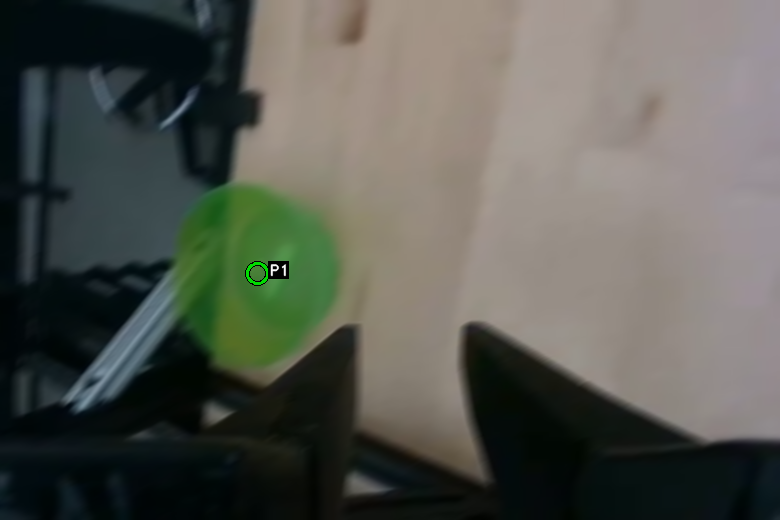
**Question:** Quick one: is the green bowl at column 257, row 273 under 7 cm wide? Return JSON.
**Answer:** {"result": false}

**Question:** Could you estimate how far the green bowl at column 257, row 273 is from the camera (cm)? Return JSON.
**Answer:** {"result_cm": 34.1}

